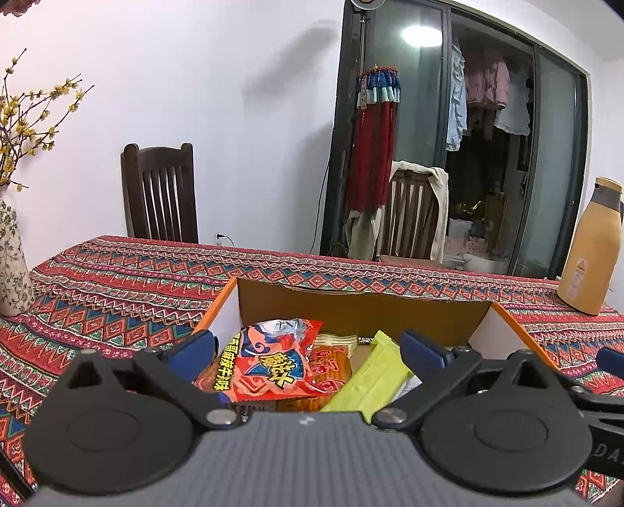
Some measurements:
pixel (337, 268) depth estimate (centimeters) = 56
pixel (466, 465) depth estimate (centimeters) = 4
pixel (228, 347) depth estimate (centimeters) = 24
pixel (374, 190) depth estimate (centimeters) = 140
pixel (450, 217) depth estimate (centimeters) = 336
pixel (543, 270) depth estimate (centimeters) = 202
